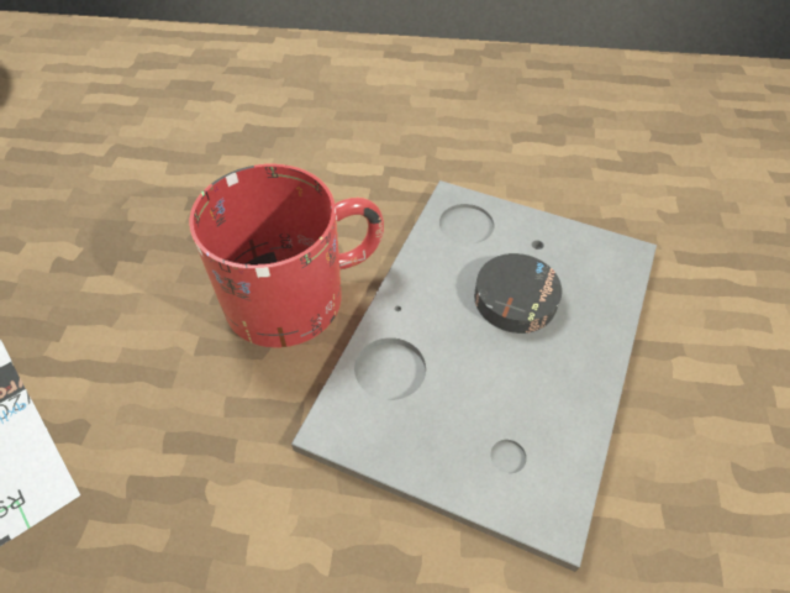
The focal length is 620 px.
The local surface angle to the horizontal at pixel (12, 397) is 0°.
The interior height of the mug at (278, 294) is 7 centimetres.
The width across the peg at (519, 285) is 5 centimetres.
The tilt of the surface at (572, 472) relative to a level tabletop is 0°.
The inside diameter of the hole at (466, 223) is 4 centimetres.
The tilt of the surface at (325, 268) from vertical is 1°.
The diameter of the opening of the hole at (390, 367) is 4 centimetres.
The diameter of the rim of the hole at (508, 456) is 2 centimetres.
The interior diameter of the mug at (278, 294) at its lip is 7 centimetres.
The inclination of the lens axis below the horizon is 53°.
